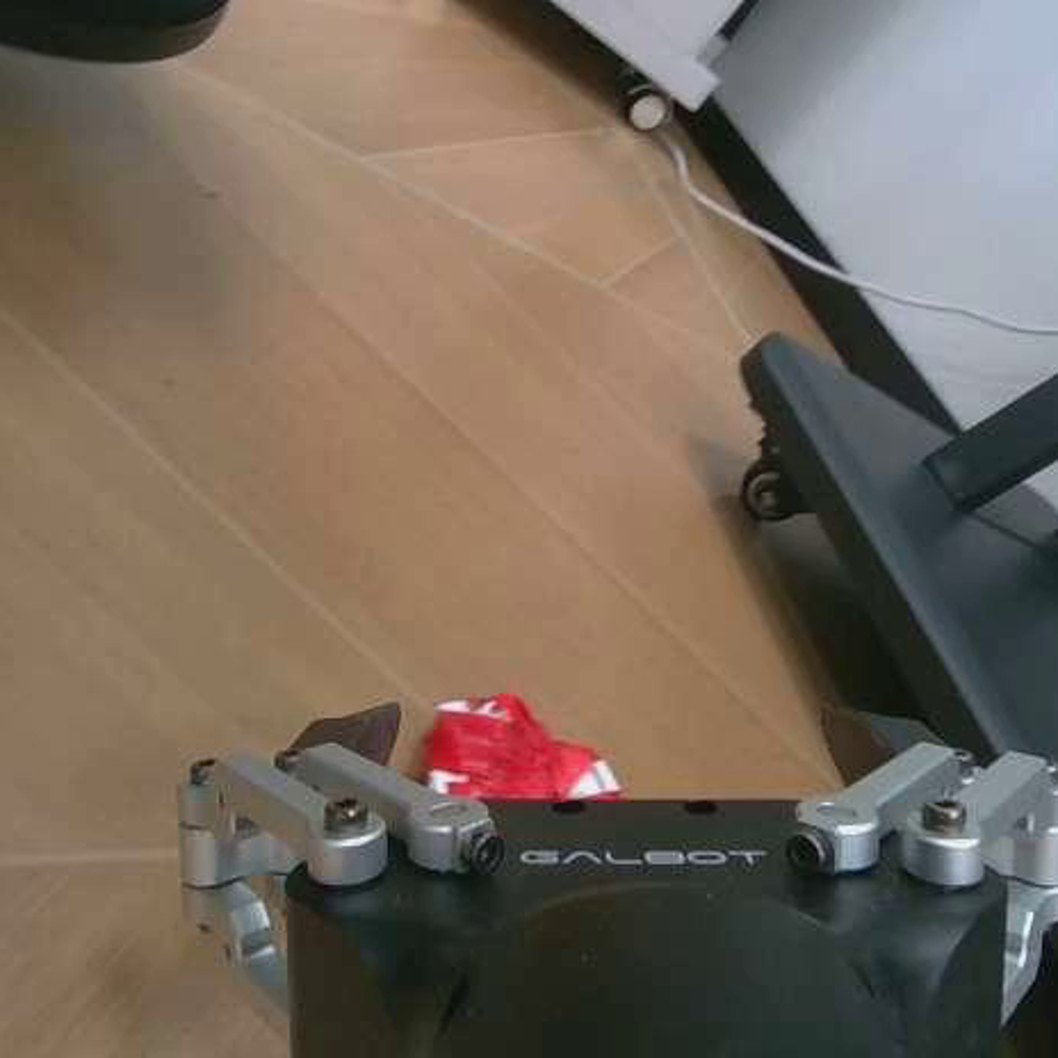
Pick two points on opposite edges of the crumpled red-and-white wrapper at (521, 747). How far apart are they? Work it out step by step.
Real size ≈ 5.4 cm
Edge pixels: (425, 747), (591, 747)
Apparent size = 591 − 425 = 166 px
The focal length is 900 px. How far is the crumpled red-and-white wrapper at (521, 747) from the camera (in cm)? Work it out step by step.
Distance from the camera = focal length × real size ÷ apparent size = 900 × 5.4 ÷ 166 = 29.3 cm
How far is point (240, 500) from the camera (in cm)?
29.0
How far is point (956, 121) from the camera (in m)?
0.959
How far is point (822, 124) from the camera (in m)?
1.096
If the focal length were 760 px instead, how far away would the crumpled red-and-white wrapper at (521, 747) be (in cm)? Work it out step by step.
Distance from the camera = focal length × real size ÷ apparent size = 760 × 5.4 ÷ 166 = 24.7 cm
